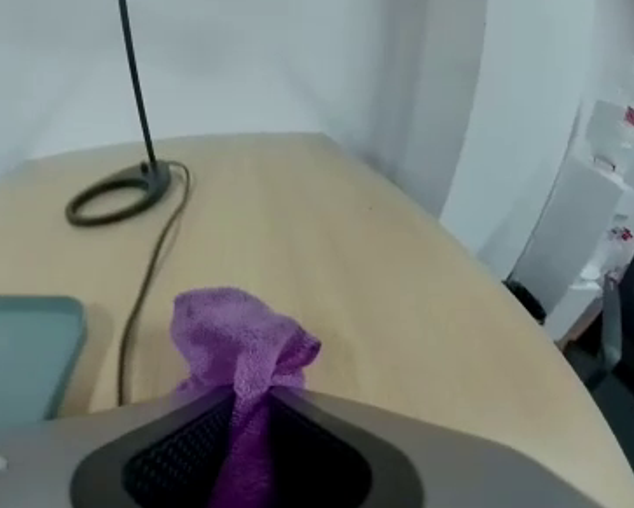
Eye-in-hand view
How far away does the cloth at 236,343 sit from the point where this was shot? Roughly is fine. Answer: The camera is 10 centimetres from the cloth at 236,343.
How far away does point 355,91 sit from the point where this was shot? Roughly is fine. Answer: The camera is 67 centimetres from point 355,91.
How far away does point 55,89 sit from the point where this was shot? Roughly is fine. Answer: The camera is 43 centimetres from point 55,89.
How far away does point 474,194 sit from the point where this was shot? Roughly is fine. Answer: The camera is 66 centimetres from point 474,194.
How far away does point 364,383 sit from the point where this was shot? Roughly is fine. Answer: The camera is 16 centimetres from point 364,383.
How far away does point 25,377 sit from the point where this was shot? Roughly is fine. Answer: The camera is 10 centimetres from point 25,377.
